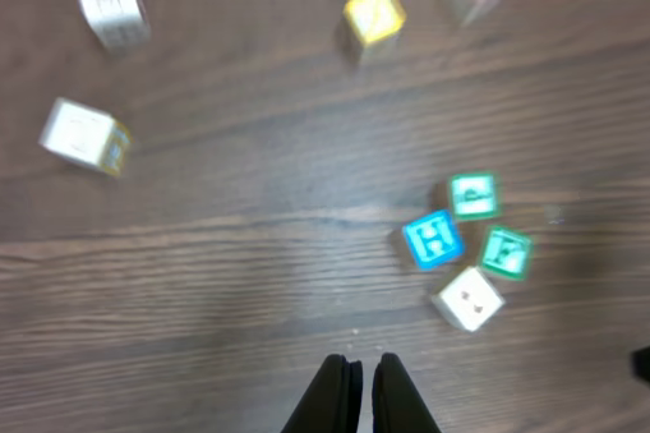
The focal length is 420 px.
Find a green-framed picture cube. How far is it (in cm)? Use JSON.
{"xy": [507, 244], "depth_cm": 26.8}
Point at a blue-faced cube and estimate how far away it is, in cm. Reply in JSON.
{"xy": [430, 234], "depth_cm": 26.1}
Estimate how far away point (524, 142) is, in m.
0.311
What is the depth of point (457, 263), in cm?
29.5
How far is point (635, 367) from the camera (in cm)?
23.1
